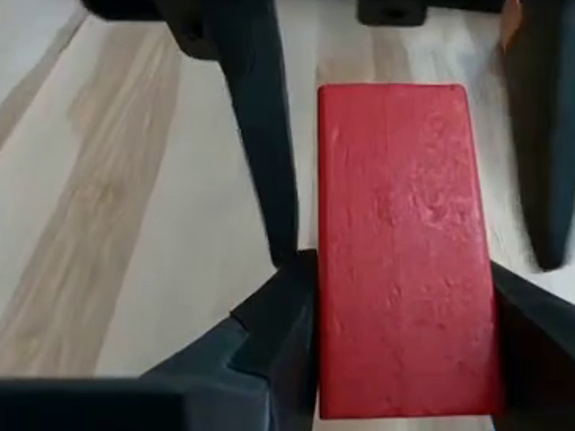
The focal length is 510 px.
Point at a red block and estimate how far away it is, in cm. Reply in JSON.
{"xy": [410, 345], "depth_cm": 8.1}
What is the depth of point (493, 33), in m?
0.45
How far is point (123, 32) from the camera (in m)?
0.39
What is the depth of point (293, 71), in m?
0.37
